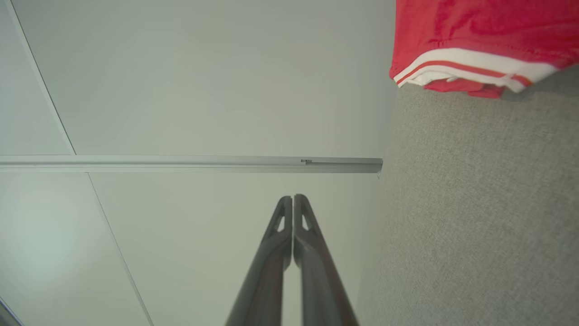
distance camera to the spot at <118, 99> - 0.659 m
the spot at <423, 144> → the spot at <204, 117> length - 0.595 m
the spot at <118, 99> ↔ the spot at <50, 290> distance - 1.046 m
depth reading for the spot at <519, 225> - 0.152 m
